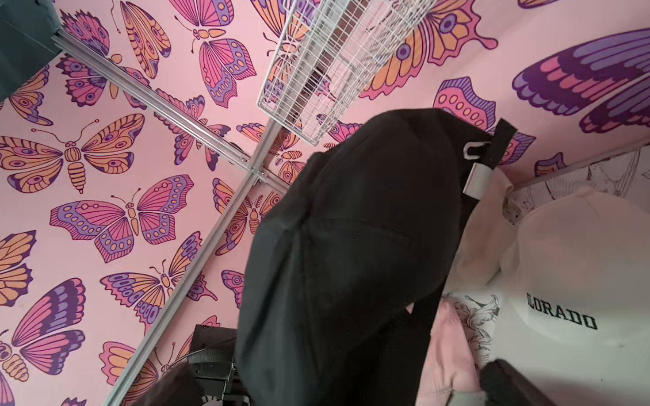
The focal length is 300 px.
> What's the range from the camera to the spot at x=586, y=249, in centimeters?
26 centimetres
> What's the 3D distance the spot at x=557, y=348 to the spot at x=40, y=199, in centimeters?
99 centimetres
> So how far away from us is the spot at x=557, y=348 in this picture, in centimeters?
32 centimetres
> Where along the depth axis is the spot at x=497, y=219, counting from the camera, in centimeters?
46 centimetres
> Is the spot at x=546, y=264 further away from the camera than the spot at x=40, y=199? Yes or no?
no
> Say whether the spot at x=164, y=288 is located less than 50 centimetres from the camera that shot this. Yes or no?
no
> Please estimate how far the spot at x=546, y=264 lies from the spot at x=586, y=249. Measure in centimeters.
4 centimetres
